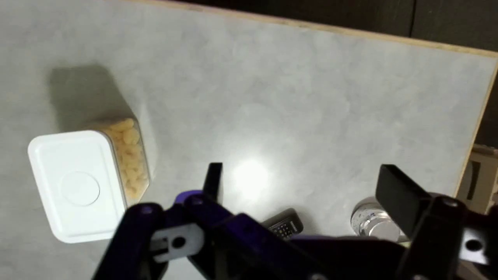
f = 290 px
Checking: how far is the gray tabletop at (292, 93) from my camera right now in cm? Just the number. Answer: 53.4
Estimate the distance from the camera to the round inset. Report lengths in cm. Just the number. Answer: 38.6
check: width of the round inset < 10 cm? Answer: yes
